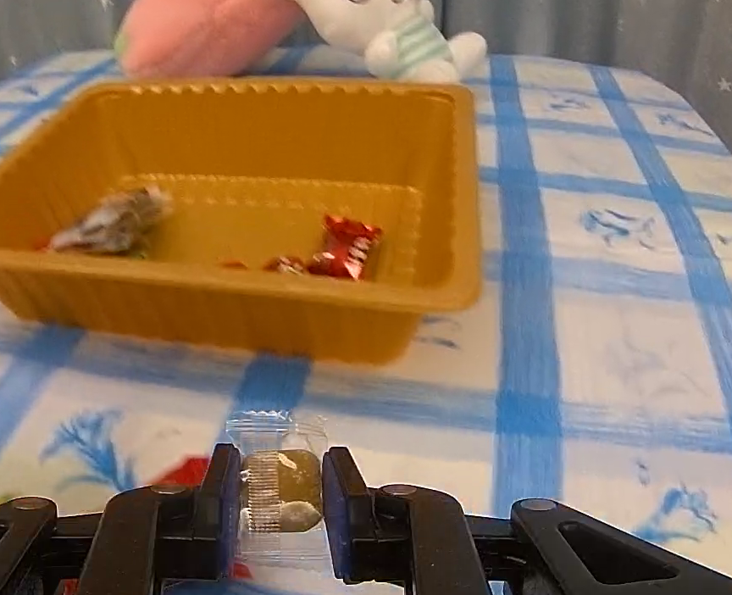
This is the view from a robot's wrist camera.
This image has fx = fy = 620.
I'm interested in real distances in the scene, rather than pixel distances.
Prompt: Compute the norm of the vector from pixel x=9, y=134 to pixel x=533, y=8.
Response: around 573 millimeters

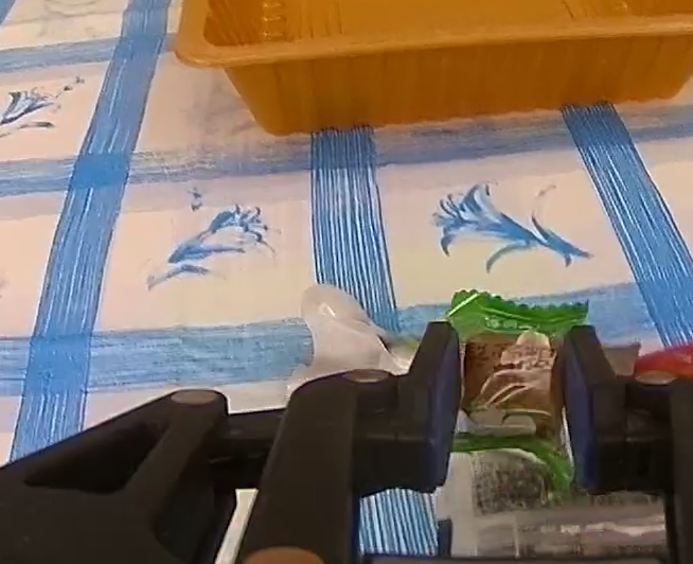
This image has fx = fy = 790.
Prompt: Compute the norm of the vector from pixel x=384, y=198 to pixel x=291, y=258.
Response: around 49 millimeters

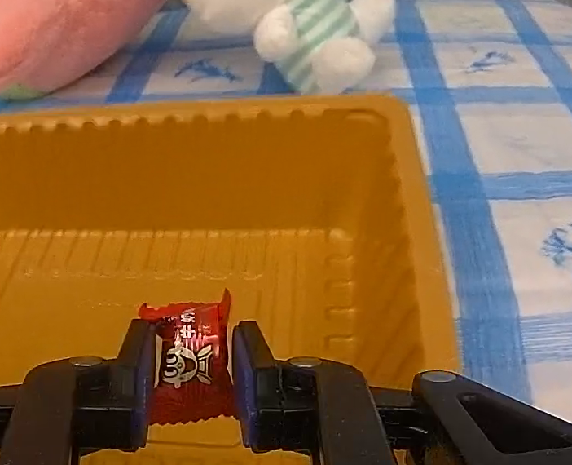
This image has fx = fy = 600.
Prompt: Compute the norm of the vector from pixel x=531, y=223 to pixel x=398, y=272.
Response: around 132 millimeters

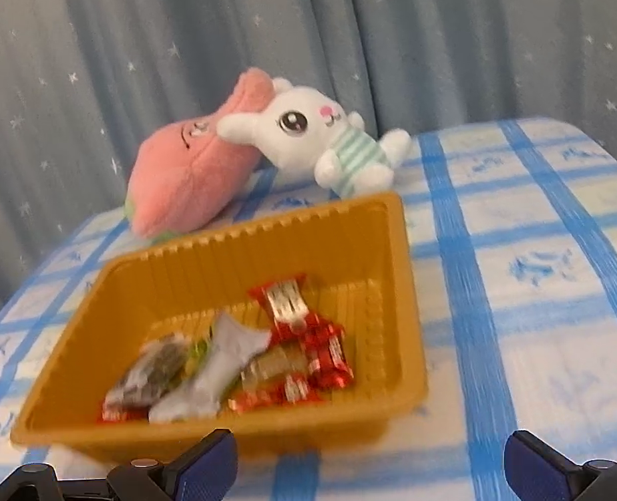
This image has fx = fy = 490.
Prompt: Compute the norm of the vector from pixel x=575, y=393 to pixel x=342, y=147.
Response: around 333 millimeters

